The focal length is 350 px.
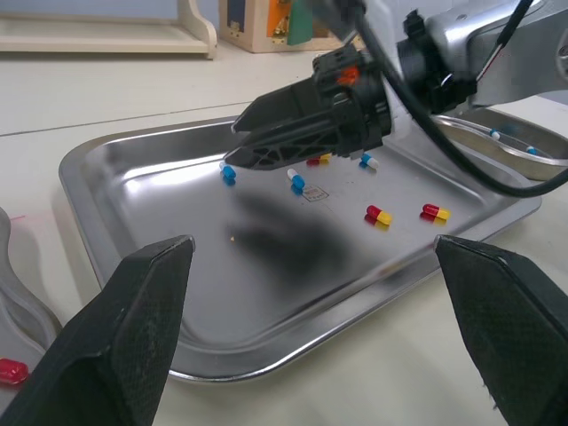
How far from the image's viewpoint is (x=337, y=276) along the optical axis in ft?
0.63

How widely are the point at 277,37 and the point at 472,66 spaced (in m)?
0.48

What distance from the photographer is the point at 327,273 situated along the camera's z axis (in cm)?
19.4

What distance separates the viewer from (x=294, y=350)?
130mm

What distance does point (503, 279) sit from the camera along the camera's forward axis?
69 mm

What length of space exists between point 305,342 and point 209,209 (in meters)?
0.12

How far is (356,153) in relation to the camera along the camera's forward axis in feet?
0.73

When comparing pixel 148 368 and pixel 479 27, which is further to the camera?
pixel 479 27

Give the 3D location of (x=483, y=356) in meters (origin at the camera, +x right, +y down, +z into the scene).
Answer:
(0.045, 0.033, 0.080)

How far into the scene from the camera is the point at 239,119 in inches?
9.77

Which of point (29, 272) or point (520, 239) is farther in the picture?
point (520, 239)

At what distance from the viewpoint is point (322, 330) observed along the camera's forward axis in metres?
0.14

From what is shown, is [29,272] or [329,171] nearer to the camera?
[29,272]

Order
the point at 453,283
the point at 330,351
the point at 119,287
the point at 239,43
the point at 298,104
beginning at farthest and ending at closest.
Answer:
the point at 239,43, the point at 298,104, the point at 330,351, the point at 453,283, the point at 119,287

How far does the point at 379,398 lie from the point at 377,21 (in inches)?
6.61

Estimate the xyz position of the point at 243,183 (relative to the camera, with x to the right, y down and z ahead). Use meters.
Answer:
(-0.033, -0.023, 0.260)

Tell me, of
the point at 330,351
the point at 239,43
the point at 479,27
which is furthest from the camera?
the point at 239,43

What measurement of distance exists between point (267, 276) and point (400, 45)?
14.6 cm

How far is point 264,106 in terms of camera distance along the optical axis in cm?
23.5

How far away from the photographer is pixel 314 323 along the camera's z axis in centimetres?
14.1

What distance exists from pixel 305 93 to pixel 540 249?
186 millimetres

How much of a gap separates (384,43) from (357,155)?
0.07 meters

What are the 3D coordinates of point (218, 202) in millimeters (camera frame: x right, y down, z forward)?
(-47, -7, 235)
